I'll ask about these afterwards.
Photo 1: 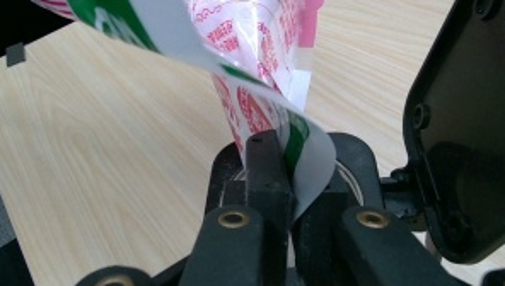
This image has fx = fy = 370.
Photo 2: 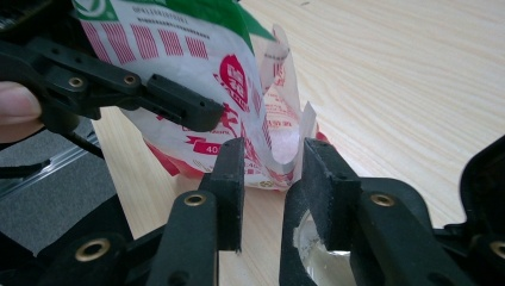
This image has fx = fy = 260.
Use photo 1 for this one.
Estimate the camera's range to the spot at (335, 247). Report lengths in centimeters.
7.7 centimetres
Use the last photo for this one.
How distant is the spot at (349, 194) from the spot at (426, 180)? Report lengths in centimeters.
19.5 centimetres
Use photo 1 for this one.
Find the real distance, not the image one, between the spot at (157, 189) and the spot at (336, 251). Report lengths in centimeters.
21.5 centimetres
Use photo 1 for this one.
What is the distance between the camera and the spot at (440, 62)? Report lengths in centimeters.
13.6 centimetres
